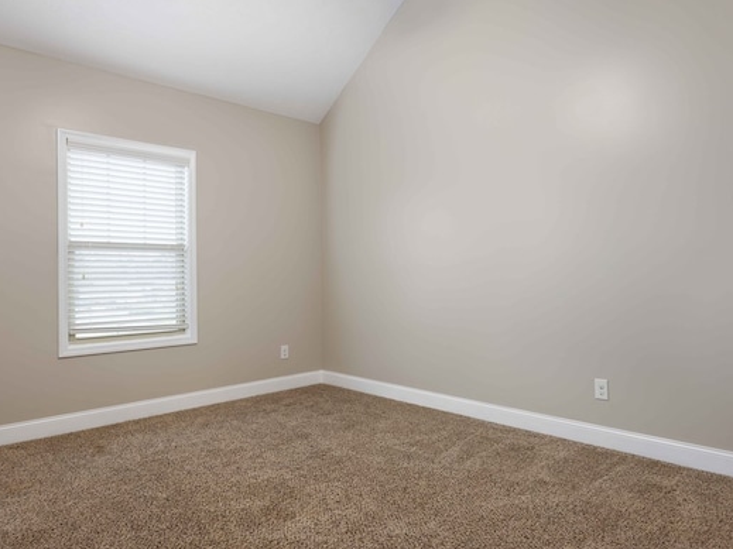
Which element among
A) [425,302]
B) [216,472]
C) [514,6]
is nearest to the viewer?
[216,472]

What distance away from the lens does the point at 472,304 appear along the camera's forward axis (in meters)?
3.58

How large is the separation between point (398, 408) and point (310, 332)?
127 cm

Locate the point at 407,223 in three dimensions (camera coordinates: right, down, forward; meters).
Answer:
(0.32, -0.39, 4.02)

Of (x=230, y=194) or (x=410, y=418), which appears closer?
(x=410, y=418)

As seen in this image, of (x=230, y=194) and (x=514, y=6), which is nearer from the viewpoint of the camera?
(x=514, y=6)

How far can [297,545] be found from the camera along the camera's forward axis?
192 cm

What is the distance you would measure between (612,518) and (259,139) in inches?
146

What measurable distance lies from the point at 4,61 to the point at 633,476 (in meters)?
4.24

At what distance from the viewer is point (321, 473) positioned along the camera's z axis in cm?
264

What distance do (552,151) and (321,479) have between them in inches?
90.2

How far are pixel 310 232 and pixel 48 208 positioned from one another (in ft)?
6.69

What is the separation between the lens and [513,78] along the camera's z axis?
10.9 feet

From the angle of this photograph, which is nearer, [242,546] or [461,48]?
[242,546]

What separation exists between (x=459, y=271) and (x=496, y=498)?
1.71 meters

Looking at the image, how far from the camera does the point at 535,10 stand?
3.19m

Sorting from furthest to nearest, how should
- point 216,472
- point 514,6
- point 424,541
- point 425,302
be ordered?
point 425,302
point 514,6
point 216,472
point 424,541

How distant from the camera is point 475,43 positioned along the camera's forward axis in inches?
138

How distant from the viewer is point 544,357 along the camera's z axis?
10.5ft

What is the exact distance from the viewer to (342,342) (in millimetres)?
4621

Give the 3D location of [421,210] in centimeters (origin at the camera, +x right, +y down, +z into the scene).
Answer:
(42, -48, 391)

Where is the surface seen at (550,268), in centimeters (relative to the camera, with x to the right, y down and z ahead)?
(113, -3, 315)

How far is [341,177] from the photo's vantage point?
4.62 meters
